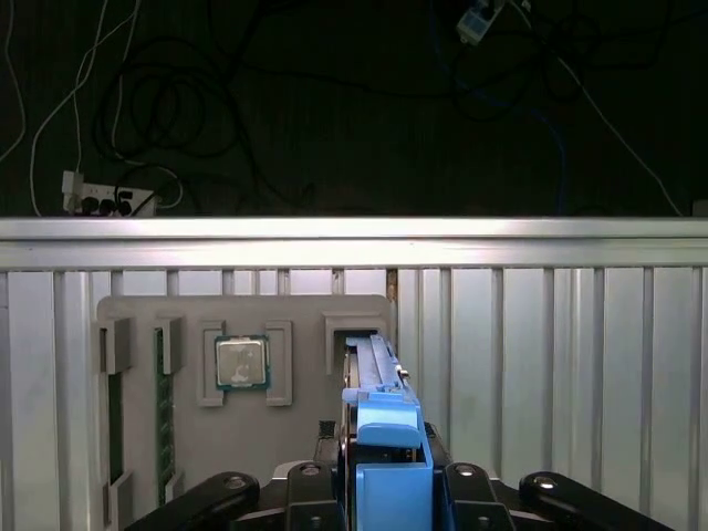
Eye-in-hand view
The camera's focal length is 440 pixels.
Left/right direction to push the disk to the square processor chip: left.
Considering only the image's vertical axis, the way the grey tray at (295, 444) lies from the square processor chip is down.
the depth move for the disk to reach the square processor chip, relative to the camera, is farther
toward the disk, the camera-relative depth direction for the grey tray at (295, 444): closer
